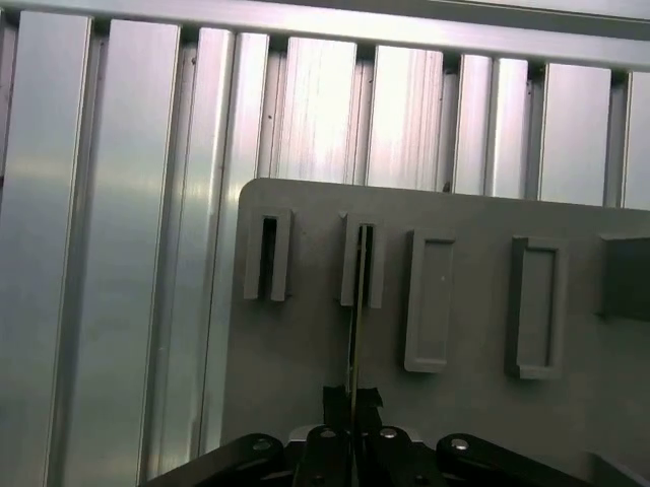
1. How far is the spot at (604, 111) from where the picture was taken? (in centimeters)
Looks like 18.3 cm.
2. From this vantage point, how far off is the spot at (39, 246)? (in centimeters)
17.5 cm.
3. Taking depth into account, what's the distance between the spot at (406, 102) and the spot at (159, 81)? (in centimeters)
roughly 11.1 cm
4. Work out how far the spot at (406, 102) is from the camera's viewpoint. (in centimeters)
Roughly 18.1 cm from the viewpoint.
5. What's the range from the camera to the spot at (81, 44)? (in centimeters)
The spot at (81, 44) sits about 17.7 cm away.
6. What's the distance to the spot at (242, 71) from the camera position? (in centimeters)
That's 18.0 cm.
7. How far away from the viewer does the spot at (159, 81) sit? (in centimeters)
17.8 cm from the camera.
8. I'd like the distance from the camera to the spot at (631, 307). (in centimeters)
It's about 15.5 cm away.
